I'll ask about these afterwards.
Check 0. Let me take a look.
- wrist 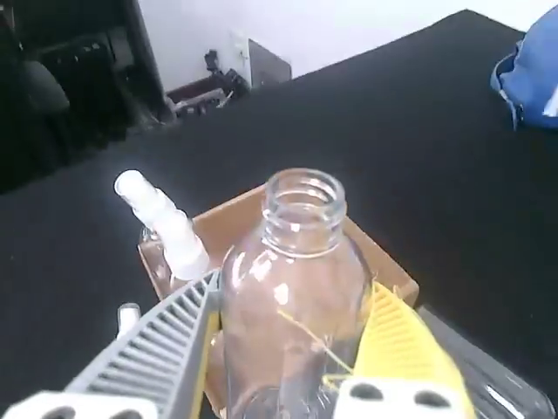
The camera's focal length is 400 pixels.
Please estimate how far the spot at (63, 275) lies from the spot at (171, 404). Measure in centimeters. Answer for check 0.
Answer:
35
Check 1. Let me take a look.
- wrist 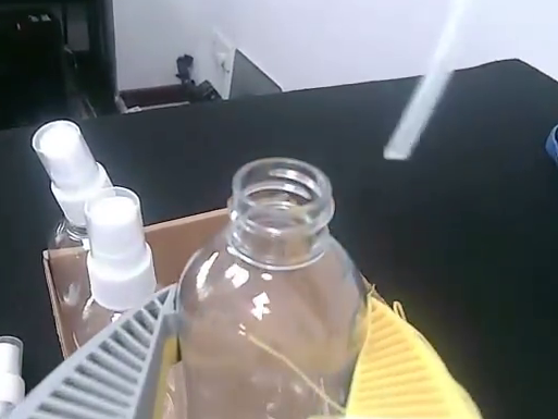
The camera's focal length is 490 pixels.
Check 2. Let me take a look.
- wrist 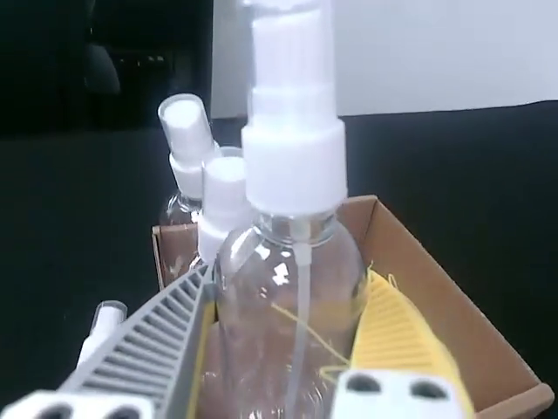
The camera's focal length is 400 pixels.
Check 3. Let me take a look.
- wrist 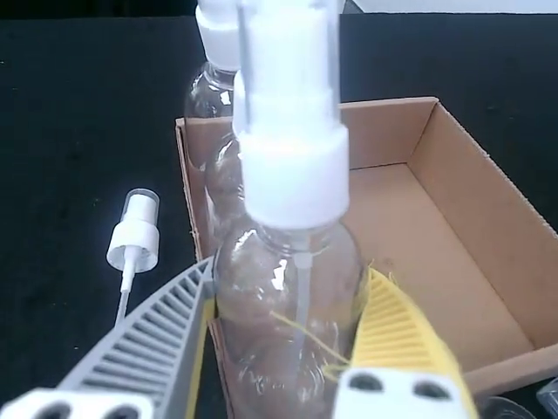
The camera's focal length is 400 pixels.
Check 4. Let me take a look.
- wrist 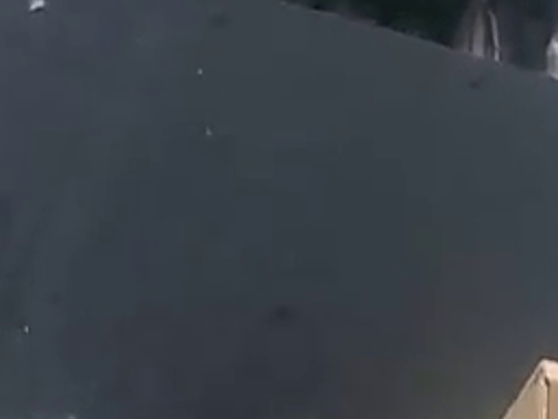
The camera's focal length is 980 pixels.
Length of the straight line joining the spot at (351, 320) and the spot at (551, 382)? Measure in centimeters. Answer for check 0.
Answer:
26
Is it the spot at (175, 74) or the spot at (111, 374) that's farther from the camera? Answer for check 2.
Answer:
spot at (175, 74)
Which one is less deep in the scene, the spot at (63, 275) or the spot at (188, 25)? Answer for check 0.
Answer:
spot at (63, 275)
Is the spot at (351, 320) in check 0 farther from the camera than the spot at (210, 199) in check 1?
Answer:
no
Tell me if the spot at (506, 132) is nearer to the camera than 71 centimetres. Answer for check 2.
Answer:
yes
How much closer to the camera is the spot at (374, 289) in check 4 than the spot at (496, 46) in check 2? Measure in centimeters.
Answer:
37
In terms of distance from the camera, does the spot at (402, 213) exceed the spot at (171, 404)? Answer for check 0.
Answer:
yes
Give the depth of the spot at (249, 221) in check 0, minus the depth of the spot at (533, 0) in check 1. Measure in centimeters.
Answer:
-30
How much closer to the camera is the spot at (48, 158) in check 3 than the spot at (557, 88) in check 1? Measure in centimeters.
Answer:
41
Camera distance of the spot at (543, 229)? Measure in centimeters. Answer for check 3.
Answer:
18
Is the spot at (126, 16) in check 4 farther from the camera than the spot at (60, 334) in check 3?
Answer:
yes
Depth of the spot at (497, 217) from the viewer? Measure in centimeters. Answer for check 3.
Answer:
21
